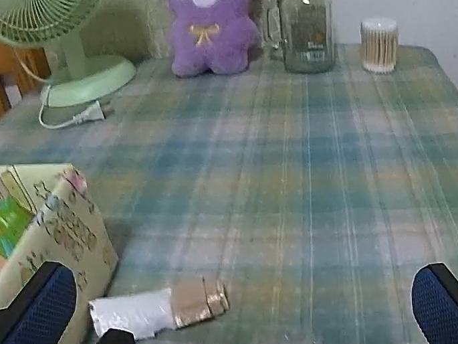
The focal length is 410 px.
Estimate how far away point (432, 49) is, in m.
0.658
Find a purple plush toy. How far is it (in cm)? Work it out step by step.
Pixel: (214, 32)
Opposite edges: (170, 8), (249, 4)
Apparent span = √((249 − 170)² + (8 − 4)²) = 79 px
Actual span ≈ 12.0 cm
Distance = focal length × actual span / apparent span = 410 × 12.0 / 79 = 62.3 cm
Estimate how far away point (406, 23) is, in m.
0.643
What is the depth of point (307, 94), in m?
0.538
